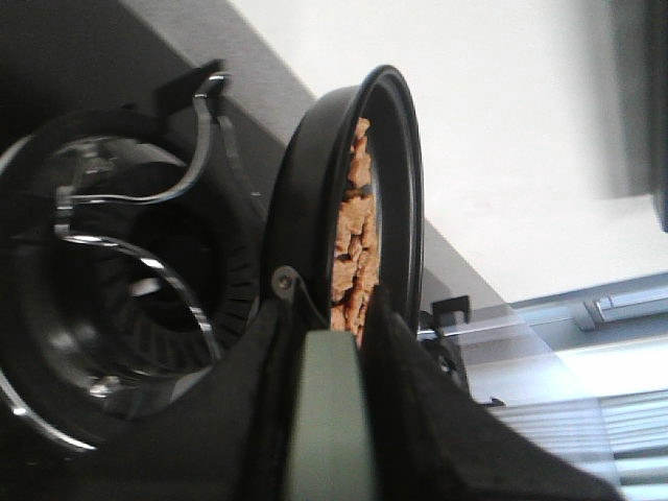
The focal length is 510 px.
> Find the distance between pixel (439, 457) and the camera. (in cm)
Approximately 6.3 cm.
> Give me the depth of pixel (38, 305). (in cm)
Looks like 21.5 cm.
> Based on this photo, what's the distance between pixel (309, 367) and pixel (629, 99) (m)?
Somewhere around 0.610 m.
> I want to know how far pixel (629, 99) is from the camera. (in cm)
57.5 cm from the camera.
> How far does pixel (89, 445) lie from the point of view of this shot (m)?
Approximately 0.223 m.
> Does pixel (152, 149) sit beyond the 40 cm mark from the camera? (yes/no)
No
